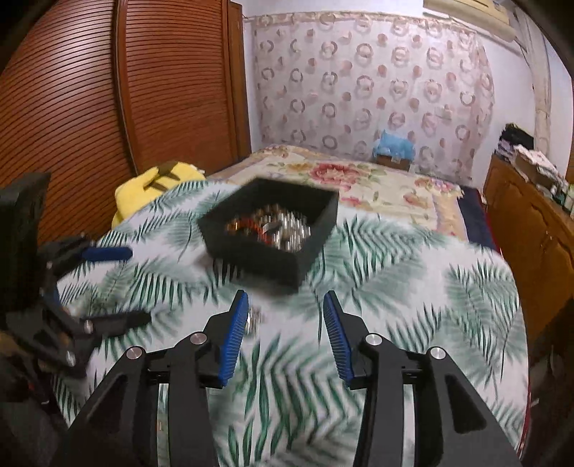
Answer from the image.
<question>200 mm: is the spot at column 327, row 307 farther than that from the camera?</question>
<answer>No.</answer>
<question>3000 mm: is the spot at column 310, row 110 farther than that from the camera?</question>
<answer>No.</answer>
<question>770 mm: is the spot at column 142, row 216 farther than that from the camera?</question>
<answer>No.</answer>
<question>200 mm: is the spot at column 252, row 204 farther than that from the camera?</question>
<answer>Yes.</answer>
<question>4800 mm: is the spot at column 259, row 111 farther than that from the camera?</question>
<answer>No.</answer>
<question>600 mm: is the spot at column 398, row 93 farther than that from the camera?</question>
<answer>Yes.</answer>
